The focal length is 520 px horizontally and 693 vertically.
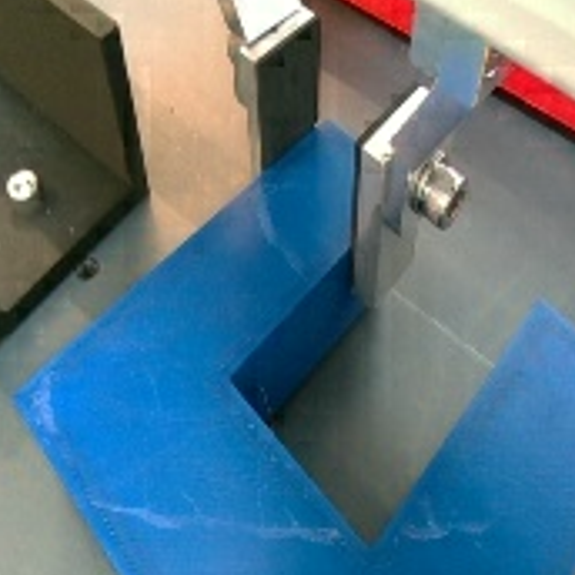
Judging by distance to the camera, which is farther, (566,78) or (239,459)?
(239,459)

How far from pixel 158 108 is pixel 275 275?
0.106 metres

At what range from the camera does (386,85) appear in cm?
22.0

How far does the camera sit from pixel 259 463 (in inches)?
4.14

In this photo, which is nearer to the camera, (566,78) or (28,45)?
(566,78)

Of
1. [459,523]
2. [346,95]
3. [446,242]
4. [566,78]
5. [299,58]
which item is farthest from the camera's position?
[346,95]

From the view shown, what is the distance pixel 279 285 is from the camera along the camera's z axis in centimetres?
12.7

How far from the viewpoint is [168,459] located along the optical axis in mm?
106

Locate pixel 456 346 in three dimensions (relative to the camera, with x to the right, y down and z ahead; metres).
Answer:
(0.053, 0.014, 0.161)

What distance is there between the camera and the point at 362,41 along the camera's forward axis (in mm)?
234

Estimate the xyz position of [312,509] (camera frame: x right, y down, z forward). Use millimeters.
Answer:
(5, 33, 100)

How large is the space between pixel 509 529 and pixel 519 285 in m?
0.089

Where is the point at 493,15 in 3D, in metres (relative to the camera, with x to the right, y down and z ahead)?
(0.026, -0.026, 0.067)

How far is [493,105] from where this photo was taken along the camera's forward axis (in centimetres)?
21.7

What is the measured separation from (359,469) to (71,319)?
94 millimetres

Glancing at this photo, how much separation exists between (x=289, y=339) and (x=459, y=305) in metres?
0.069

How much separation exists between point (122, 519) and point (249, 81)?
8.2 centimetres

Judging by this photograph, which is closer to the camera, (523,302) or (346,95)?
(523,302)

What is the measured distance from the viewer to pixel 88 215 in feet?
0.567

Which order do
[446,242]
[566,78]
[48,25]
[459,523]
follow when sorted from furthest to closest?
[446,242]
[48,25]
[459,523]
[566,78]

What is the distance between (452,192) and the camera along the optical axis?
4.53 inches

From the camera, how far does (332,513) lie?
0.329ft

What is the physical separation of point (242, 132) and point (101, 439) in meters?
0.120
